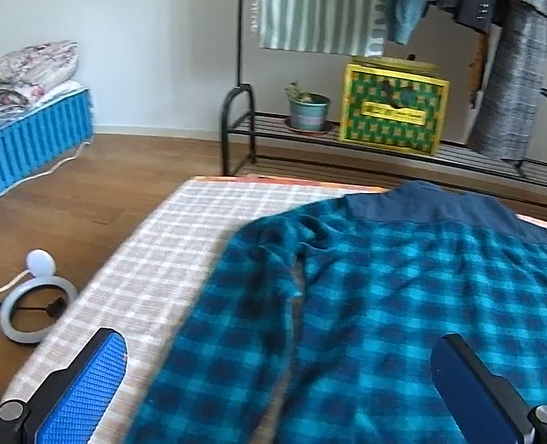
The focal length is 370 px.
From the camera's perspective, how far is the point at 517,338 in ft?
1.30

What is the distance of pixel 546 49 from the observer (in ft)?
2.65

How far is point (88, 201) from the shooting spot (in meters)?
1.36

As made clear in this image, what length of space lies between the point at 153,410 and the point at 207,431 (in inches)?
2.71

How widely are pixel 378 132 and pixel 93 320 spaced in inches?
39.92

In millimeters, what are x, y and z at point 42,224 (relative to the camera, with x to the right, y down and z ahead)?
(-895, 7, 1214)

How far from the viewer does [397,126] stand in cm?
112.3

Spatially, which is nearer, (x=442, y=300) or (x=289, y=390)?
(x=289, y=390)

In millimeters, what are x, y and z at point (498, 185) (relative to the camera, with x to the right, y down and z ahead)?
(994, -168, 1386)

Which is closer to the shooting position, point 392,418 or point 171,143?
point 392,418

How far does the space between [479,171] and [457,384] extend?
1.25 m

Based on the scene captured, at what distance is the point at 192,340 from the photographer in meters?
0.44

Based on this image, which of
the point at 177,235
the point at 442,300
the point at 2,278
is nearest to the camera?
the point at 442,300

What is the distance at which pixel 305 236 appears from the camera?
1.886 feet

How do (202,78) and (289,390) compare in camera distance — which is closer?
(289,390)

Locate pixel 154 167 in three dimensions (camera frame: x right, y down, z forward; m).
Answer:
(-0.543, -0.253, 1.600)

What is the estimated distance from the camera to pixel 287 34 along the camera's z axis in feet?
3.67

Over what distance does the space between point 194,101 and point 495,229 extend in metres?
1.55

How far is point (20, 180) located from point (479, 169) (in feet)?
6.66

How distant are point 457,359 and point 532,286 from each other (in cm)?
53.9

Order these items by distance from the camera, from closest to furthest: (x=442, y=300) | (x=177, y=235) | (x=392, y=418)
(x=392, y=418) → (x=442, y=300) → (x=177, y=235)

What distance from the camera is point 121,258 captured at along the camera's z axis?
61.0 centimetres

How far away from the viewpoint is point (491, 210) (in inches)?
26.11
